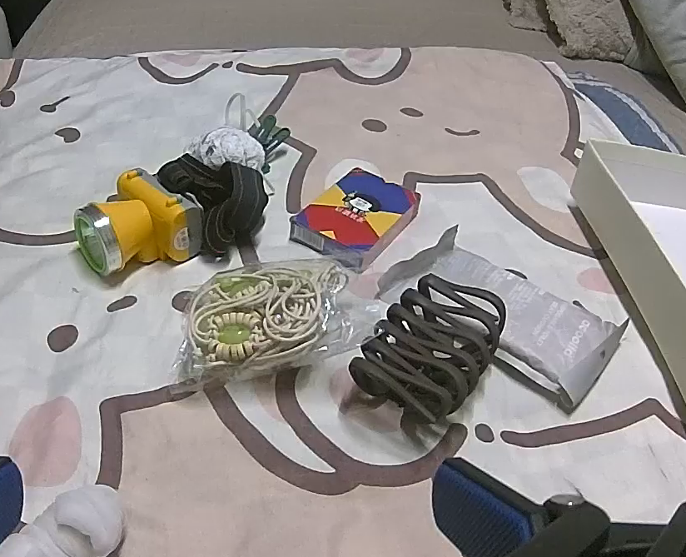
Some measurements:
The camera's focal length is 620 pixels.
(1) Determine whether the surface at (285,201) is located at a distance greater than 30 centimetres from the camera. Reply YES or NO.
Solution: YES
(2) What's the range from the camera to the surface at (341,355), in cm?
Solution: 36.0 centimetres
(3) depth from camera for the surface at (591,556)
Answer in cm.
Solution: 8.5 centimetres
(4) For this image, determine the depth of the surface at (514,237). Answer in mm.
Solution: 468 millimetres
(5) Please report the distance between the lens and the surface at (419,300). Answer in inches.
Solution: 13.6 inches
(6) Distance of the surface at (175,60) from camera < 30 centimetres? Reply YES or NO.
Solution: NO
